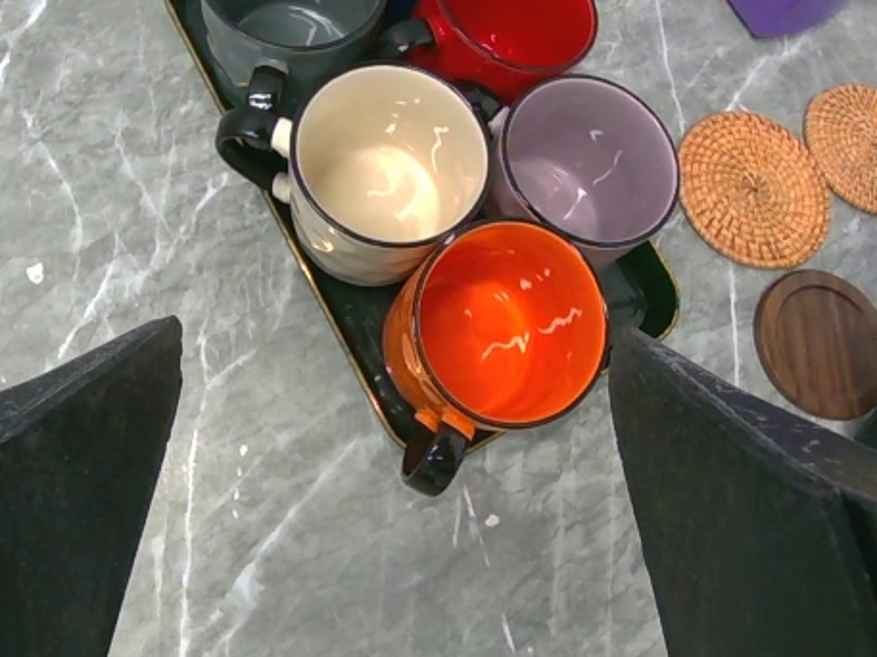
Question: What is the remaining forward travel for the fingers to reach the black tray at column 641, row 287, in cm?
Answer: ~17.7 cm

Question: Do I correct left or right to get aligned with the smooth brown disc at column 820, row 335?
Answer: right

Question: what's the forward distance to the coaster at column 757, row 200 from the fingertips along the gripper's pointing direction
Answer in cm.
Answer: ~24.4 cm

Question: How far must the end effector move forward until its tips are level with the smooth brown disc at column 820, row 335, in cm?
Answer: ~16.6 cm

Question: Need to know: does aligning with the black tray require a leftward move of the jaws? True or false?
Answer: false

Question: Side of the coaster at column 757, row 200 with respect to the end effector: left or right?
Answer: right

